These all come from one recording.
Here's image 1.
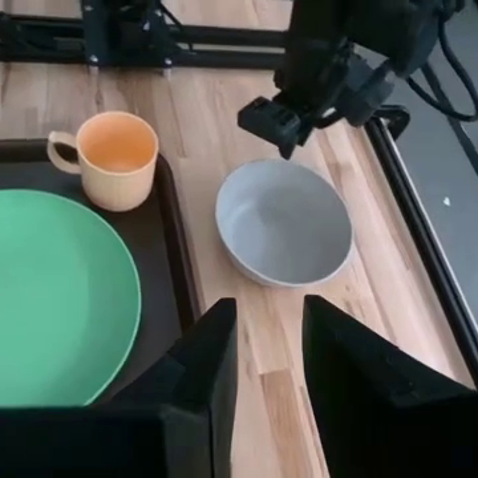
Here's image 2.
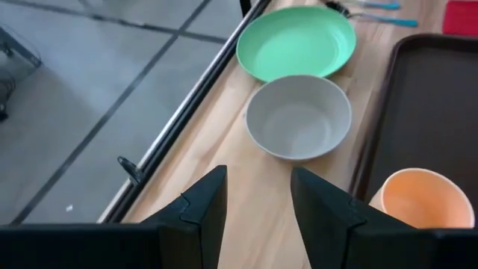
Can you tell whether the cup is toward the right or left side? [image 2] Right.
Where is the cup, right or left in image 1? Left.
